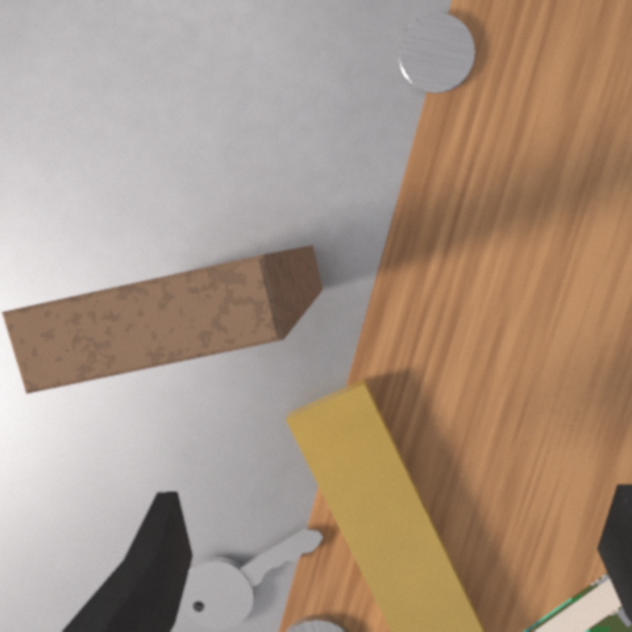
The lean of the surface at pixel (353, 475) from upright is 90°.
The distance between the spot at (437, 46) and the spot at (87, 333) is 12.6 cm.
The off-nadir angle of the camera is 9°.
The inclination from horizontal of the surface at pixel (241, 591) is 0°.
